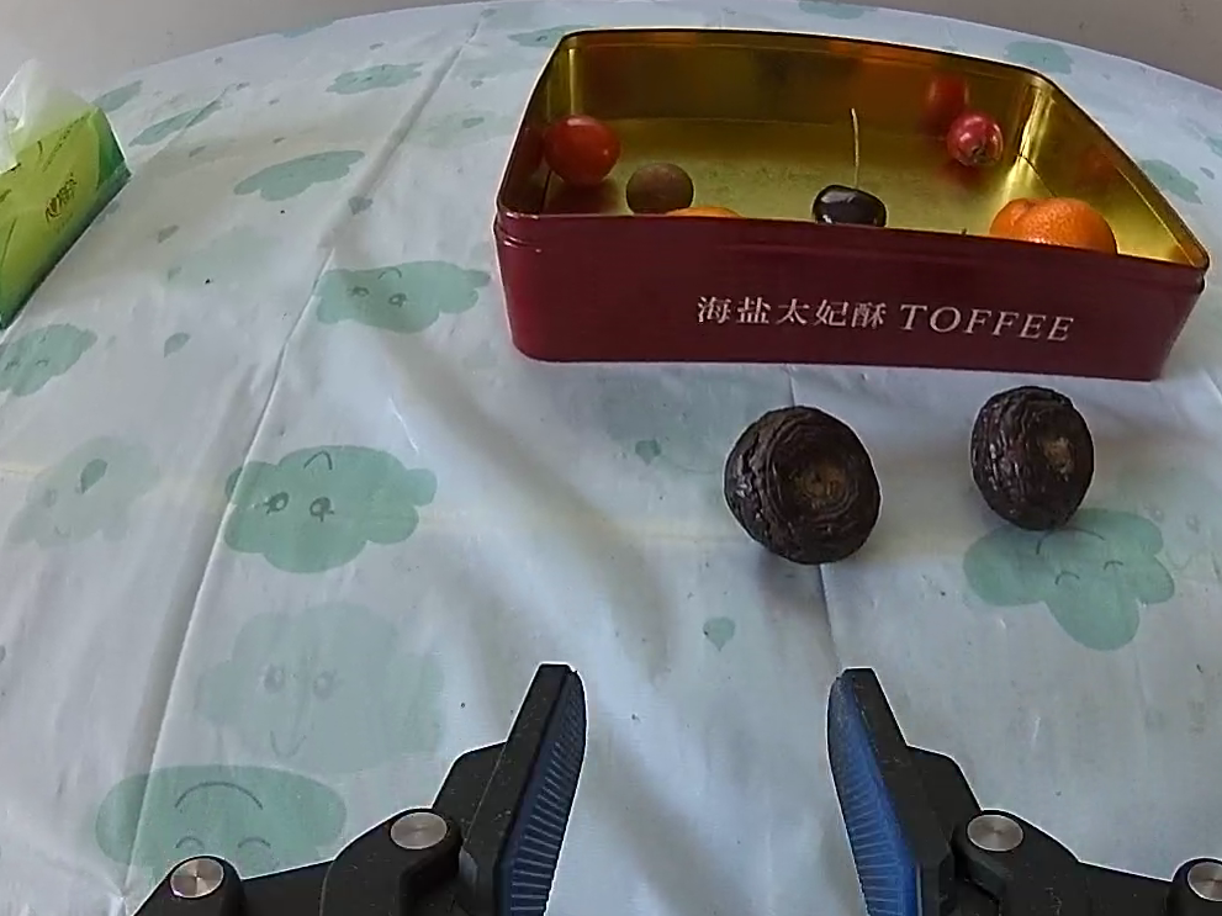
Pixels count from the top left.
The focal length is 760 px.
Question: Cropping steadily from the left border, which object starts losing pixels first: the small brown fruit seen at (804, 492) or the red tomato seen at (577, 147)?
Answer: the red tomato

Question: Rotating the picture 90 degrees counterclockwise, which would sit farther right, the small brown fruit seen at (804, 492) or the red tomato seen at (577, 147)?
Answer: the small brown fruit

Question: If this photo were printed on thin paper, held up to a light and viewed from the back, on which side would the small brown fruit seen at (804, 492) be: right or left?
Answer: left

